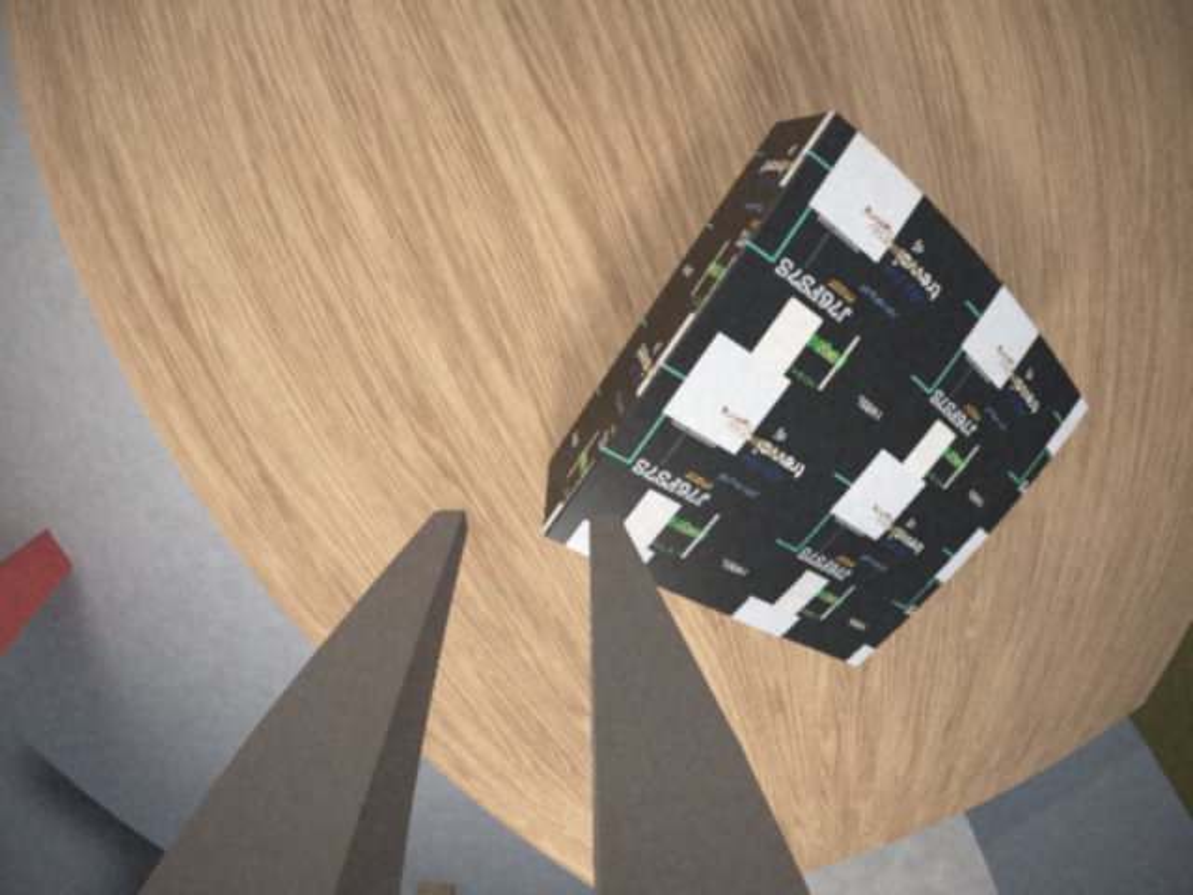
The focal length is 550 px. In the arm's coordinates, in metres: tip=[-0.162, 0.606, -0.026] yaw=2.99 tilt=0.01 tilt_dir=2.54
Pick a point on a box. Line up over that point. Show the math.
Box: pixel (817, 403)
Where the gripper would land: (545, 384)
Error right in the image ≈ 0.071 m
Error up in the image ≈ 0.014 m, ignoring height (the point only appears below the landing spot because of the viewpoint)
Image right, in the arm's axes = (cos(yaw), sin(yaw)) = (cos(2.99), sin(2.99)) = (-0.989, 0.151)
Image up, in the arm's axes = (-sin(yaw), cos(yaw)) = (-0.151, -0.989)
Move = error right · image right + error up · image up = 0.071 · (-0.989, 0.151) + 0.014 · (-0.151, -0.989) = (-0.072, -0.003) m
Goal = tip + move = (-0.162, 0.606) + (-0.072, -0.003) = (-0.234, 0.603) m
Length of the move = √((-0.072)² + (-0.003)²) = 0.072 m
Lined up already (within 0.02 m)? 0.072 ≥ 0.02, so no
